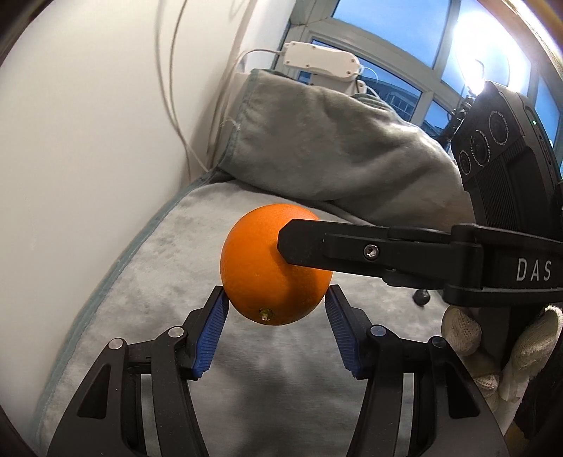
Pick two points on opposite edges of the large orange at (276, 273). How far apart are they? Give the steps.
Real size: about 6.3 cm
Edges: (259, 207), (289, 323)
Apparent size = sqrt((289 - 259)^2 + (323 - 207)^2) = 120 px
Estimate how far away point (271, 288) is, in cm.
9.6
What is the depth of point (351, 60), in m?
0.240
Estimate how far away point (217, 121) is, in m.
0.325
